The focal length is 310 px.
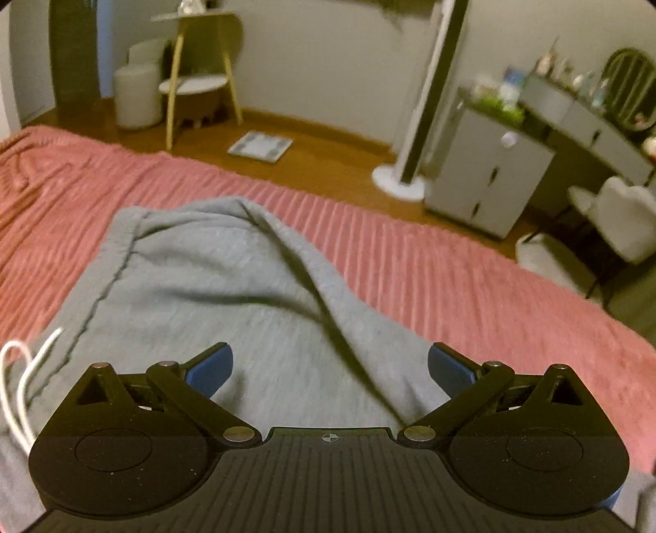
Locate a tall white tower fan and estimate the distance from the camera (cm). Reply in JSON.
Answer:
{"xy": [414, 123], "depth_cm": 114.1}

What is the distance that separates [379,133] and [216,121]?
901 millimetres

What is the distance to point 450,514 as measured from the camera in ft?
0.124

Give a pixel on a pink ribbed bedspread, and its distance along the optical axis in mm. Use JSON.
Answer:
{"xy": [430, 266], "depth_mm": 303}

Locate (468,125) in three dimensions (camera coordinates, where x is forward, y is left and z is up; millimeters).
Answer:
(932, -498, 530)

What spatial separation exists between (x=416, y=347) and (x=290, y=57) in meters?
1.579

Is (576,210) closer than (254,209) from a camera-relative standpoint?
No

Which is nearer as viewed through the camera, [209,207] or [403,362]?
[403,362]

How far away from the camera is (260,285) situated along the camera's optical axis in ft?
0.712

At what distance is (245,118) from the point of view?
1.534 m

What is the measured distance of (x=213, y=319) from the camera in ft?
0.679

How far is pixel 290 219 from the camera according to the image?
0.994ft

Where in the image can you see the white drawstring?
(16,385)

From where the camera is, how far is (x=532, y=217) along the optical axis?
129.4 cm

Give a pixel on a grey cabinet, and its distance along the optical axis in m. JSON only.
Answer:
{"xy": [488, 180], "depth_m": 1.041}

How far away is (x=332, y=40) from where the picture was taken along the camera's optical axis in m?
1.167

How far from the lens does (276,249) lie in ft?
0.751

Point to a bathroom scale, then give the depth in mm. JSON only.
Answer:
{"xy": [260, 146], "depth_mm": 1364}

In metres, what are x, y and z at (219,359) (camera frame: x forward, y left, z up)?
(0.117, 0.044, -0.034)

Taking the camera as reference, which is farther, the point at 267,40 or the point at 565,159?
the point at 267,40

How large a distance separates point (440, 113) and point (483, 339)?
3.904 feet

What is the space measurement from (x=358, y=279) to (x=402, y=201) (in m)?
1.077
